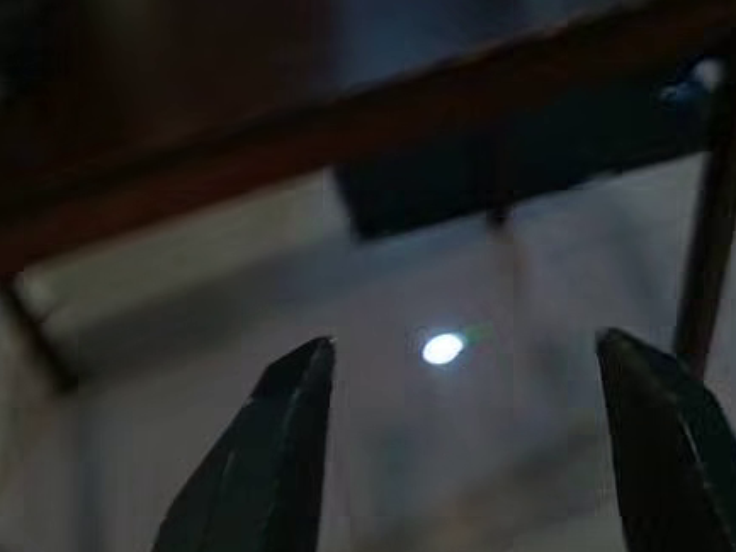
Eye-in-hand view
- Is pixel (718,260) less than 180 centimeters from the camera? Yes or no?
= Yes.
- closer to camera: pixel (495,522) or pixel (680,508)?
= pixel (680,508)
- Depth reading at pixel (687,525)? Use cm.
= 7.6
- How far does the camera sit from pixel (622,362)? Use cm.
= 9.8
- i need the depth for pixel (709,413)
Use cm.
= 8.2
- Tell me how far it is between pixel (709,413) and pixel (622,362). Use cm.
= 1.8
